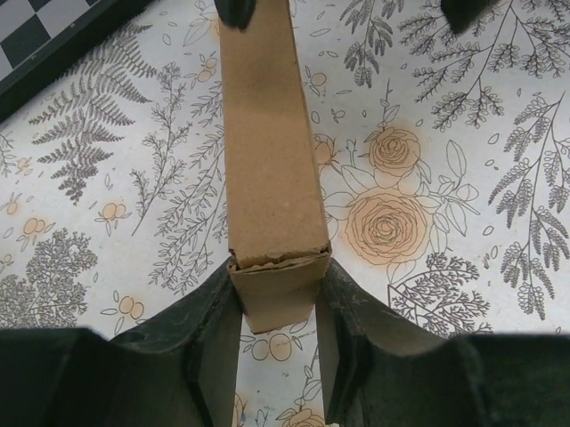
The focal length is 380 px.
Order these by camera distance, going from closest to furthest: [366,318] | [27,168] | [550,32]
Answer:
[366,318], [550,32], [27,168]

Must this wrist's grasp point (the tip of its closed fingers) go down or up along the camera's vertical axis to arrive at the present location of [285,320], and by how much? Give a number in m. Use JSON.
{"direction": "down", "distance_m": 0.025}

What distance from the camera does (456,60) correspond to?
20.7cm

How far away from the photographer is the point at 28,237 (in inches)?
9.70

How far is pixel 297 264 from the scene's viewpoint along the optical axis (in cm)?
9.9

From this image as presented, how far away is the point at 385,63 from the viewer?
218 mm

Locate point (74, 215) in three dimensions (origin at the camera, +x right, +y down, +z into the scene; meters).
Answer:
(-0.133, 0.001, 0.242)

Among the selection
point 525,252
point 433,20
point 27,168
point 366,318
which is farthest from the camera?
point 27,168

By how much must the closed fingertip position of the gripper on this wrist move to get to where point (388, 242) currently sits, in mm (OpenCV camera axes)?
(50, -6, 36)

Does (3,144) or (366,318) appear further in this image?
(3,144)

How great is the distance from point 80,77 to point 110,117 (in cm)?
5.2

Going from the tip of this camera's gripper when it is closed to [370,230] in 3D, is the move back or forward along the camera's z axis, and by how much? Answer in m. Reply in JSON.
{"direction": "forward", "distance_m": 0.041}

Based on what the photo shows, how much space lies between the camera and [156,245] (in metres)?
0.22

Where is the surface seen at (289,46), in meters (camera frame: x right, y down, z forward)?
(0.002, -0.056, 0.128)

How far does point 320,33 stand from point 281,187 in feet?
0.56

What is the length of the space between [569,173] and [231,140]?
159mm

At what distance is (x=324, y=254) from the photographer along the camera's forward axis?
0.10 meters

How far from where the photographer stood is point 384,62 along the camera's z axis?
0.717 ft

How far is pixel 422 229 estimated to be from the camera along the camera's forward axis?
0.18m

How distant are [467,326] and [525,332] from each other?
0.90 inches

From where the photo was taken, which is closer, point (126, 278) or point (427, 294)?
point (427, 294)

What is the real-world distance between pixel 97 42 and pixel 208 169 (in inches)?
5.90

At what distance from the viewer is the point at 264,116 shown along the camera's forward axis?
11.6 centimetres

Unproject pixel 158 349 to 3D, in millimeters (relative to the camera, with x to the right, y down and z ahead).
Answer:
(-21, 23, 65)

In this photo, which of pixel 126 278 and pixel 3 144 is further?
pixel 3 144

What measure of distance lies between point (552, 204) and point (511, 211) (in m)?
0.02

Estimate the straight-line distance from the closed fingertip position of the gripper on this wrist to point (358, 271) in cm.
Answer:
5.1
